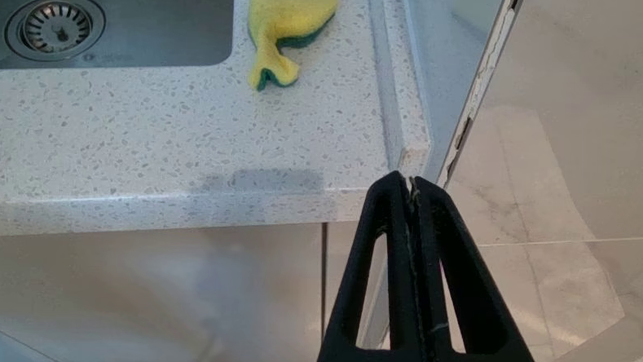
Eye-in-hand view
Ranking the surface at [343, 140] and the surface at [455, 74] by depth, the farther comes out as the surface at [343, 140].
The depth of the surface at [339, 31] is 37.3 cm.
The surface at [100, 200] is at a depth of 30.1 cm.
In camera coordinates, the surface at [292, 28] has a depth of 35.1 cm.
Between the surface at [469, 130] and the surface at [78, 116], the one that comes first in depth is the surface at [469, 130].
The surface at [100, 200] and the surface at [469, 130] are 20.4 cm apart.
